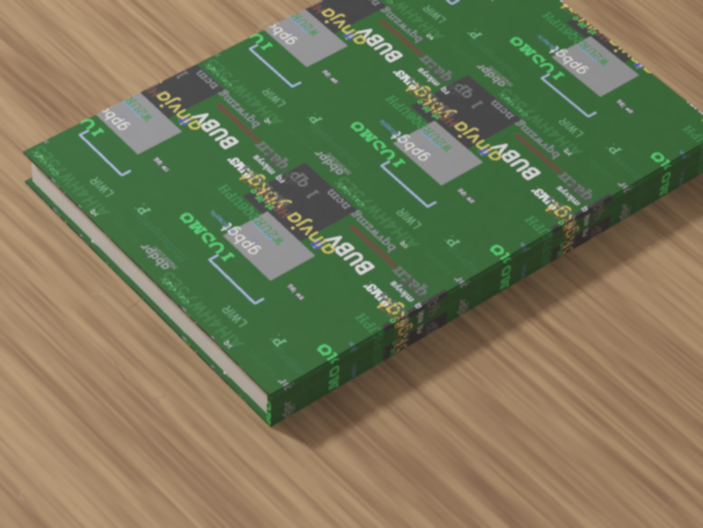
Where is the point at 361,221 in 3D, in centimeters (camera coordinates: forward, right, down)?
(87.1, 0.3, -1.3)

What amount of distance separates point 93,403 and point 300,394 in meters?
0.063

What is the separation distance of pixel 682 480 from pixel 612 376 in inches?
1.75

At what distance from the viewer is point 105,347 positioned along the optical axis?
0.850m

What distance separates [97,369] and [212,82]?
11.9 cm

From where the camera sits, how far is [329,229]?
868 mm

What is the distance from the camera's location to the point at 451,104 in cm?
91.0

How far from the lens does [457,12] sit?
3.087 feet

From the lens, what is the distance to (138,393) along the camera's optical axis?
0.837 m

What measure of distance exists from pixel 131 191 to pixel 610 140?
15.7 cm

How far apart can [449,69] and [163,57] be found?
99 mm

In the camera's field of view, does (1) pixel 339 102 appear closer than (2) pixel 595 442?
No

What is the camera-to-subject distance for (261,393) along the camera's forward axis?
829 millimetres

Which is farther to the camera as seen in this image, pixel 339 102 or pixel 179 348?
pixel 339 102

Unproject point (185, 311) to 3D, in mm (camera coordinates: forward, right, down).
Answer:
(842, -50, 15)

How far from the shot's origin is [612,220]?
89.2 cm

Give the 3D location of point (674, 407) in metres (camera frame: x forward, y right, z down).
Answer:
(0.842, 0.098, 0.044)

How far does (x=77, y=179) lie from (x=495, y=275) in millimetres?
136

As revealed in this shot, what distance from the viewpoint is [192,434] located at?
0.827m

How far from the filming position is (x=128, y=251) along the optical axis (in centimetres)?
85.8
